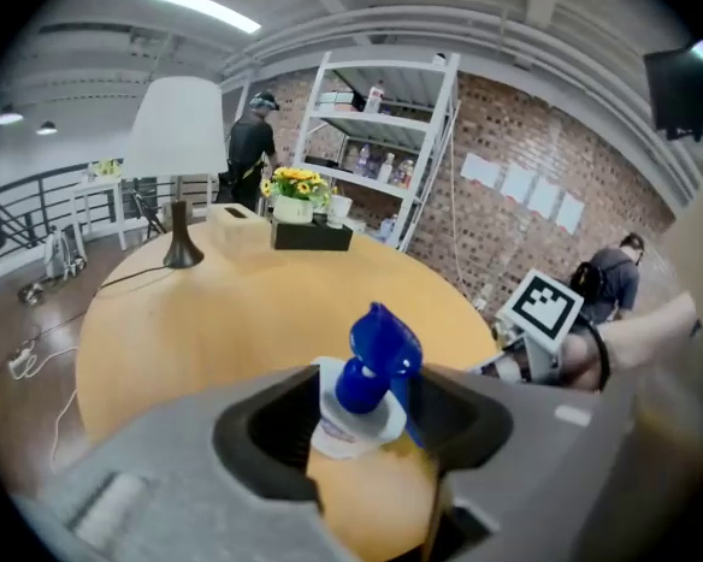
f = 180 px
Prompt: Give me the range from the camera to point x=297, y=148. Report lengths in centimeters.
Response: 116

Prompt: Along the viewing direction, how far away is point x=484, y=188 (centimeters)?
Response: 116

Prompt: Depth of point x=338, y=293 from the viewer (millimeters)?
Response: 403

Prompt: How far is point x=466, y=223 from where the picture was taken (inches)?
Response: 52

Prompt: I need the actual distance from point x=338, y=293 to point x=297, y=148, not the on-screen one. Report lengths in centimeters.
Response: 133

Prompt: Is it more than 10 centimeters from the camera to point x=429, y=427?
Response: nope

